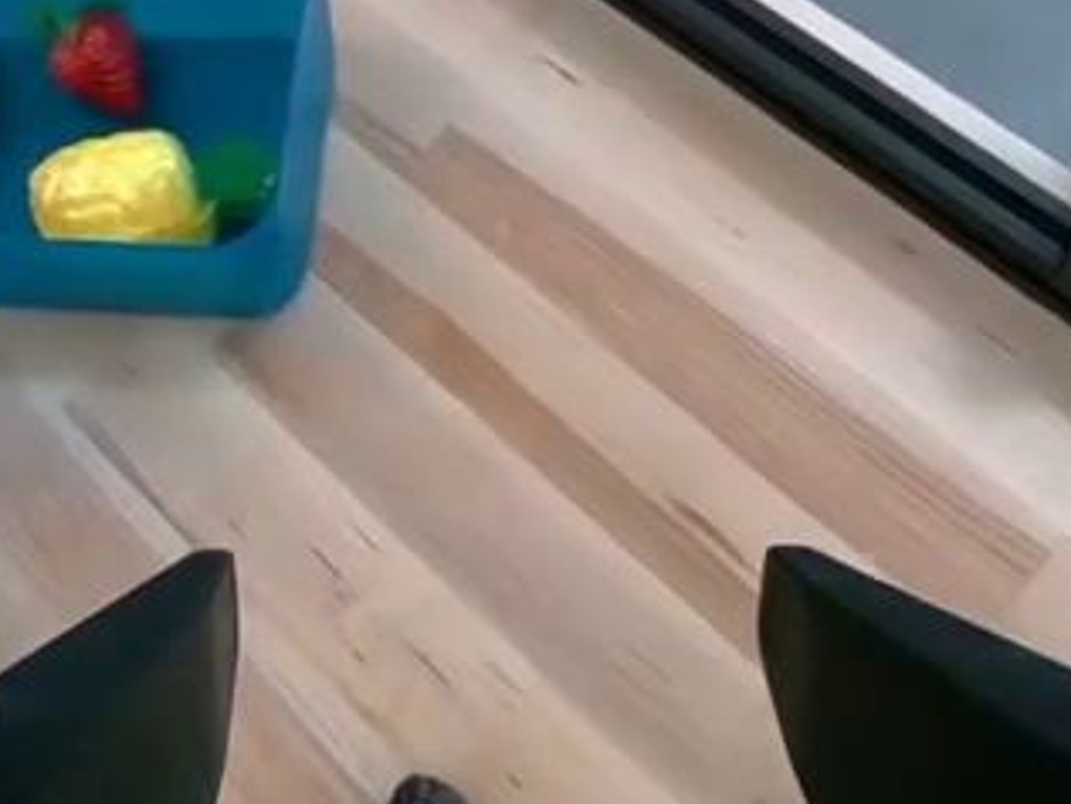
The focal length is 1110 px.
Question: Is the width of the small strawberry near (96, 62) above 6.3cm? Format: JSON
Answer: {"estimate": false}

